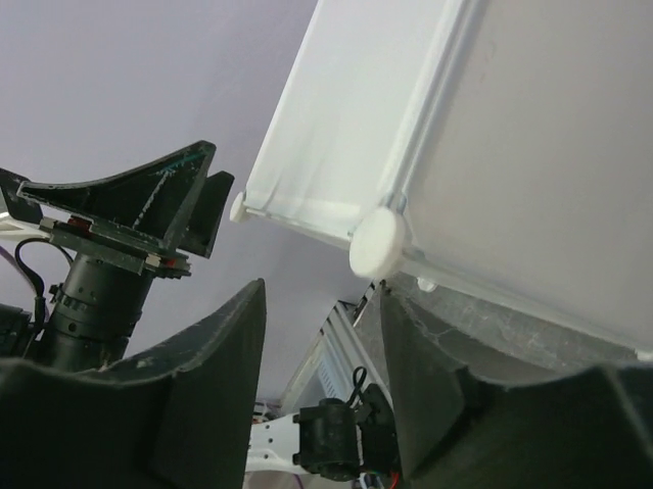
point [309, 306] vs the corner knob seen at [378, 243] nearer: corner knob seen at [378, 243]
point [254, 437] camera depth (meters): 0.491
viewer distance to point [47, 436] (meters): 0.037
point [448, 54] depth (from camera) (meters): 0.203
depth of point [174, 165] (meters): 0.273
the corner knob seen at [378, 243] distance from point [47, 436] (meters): 0.165
